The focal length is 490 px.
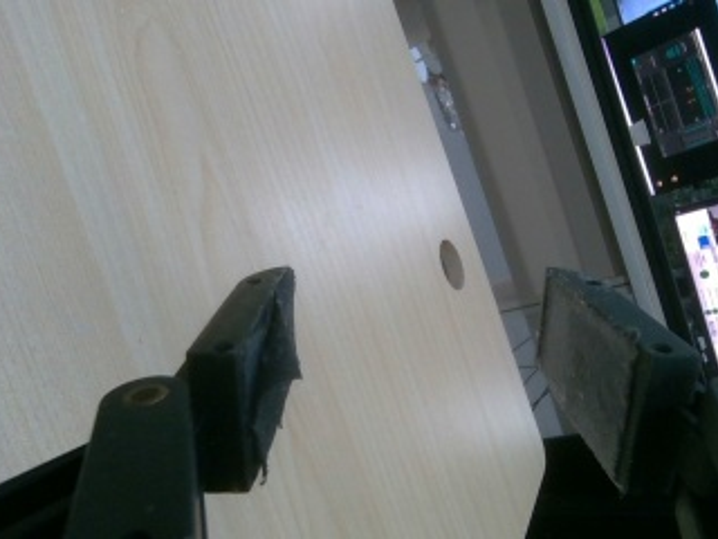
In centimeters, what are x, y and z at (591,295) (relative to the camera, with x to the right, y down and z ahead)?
(4.3, 0.5, 8.8)

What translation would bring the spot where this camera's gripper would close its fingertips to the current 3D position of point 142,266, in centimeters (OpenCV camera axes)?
(-10.1, -1.0, 9.1)

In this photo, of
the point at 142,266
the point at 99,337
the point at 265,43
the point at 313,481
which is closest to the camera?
the point at 99,337

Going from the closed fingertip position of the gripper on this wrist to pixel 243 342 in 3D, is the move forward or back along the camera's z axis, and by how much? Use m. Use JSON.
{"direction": "back", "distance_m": 0.041}

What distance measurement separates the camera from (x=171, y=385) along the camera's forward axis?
0.220 ft

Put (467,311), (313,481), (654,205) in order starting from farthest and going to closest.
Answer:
(654,205), (467,311), (313,481)

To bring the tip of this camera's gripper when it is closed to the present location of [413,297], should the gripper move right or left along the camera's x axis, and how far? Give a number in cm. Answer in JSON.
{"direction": "right", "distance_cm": 3.3}

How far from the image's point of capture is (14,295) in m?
0.162

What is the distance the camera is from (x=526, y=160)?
1.645 m

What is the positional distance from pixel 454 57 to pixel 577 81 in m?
0.400

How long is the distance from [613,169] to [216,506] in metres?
1.634

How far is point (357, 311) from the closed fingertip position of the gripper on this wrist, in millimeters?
212

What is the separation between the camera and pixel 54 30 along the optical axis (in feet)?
0.641

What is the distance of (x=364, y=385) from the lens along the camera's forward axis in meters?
0.309

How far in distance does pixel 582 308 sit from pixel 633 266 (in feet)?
5.754

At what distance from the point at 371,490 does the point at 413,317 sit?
13.9 centimetres

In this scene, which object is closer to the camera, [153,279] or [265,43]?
[153,279]

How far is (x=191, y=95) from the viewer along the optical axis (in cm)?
24.8

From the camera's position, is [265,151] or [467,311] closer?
[265,151]

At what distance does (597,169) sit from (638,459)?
5.467ft

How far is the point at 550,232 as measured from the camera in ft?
5.640

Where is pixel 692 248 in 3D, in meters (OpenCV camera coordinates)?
(1.235, -0.079, 1.762)

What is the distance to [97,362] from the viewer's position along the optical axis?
0.586 ft

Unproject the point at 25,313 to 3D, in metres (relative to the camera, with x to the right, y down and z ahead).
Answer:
(-0.111, 0.015, 0.163)

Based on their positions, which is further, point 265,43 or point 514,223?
point 514,223

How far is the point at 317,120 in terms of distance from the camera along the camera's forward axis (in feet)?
1.104

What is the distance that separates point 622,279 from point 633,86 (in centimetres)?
73.7
